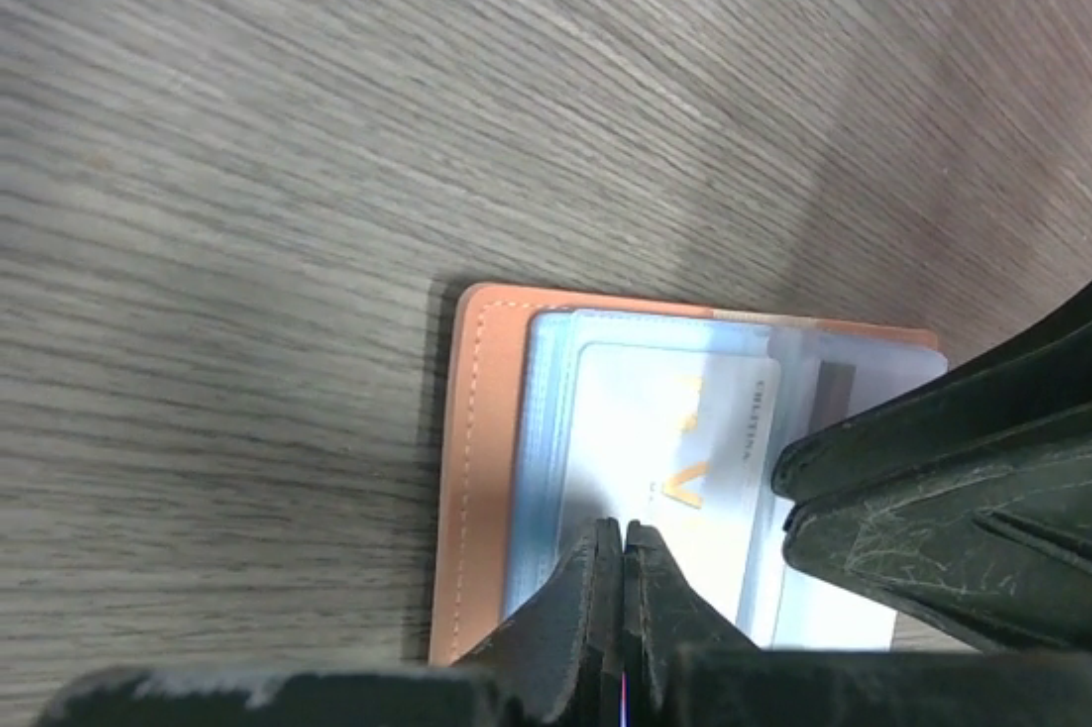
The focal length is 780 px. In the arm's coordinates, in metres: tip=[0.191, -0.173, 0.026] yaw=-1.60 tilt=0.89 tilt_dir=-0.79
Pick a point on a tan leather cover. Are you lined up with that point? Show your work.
Tan leather cover: at (496, 311)
Going straight down, the gripper lands at: (572, 523)
Error right in the picture: about -0.018 m
Error up in the picture: about 0.044 m
Picture right, in the arm's axes = (cos(yaw), sin(yaw)) = (cos(-1.60), sin(-1.60)) = (-0.029, -1.000)
Picture up, in the arm's axes = (-sin(yaw), cos(yaw)) = (1.000, -0.029)
Move = error right * picture right + error up * picture up = -0.018 * (-0.029, -1.000) + 0.044 * (1.000, -0.029) = (0.045, 0.017) m
Target = tip + move = (0.191, -0.173) + (0.045, 0.017) = (0.236, -0.156) m
Distance to move = sqrt(0.045^2 + 0.017^2) = 0.048 m
Lined up (within 0.02 m)? 0.048 >= 0.02, so no
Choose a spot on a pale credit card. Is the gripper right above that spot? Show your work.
Pale credit card: at (670, 424)
Going straight down, the gripper lands at: (572, 523)
Error right in the picture: about 0.020 m
Error up in the picture: about 0.019 m
Picture right, in the arm's axes = (cos(yaw), sin(yaw)) = (cos(-1.60), sin(-1.60)) = (-0.029, -1.000)
Picture up, in the arm's axes = (-sin(yaw), cos(yaw)) = (1.000, -0.029)
Move = error right * picture right + error up * picture up = 0.020 * (-0.029, -1.000) + 0.019 * (1.000, -0.029) = (0.018, -0.021) m
Target = tip + move = (0.191, -0.173) + (0.018, -0.021) = (0.209, -0.194) m
Distance to move = sqrt(0.018^2 + (-0.021)^2) = 0.028 m
Lined up (within 0.02 m)? 0.028 >= 0.02, so no
